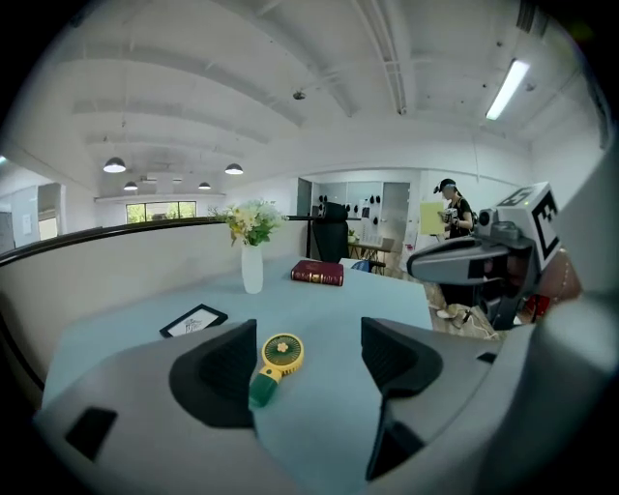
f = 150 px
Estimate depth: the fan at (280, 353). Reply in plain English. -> From the viewpoint of this photo, the fan at (280, 353) is 0.229m away.
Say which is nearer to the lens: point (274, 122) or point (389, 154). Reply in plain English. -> Measured from the camera, the closer of point (274, 122) and point (389, 154) is point (389, 154).
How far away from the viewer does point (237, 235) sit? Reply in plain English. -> Point (237, 235) sits 0.382m from the camera.
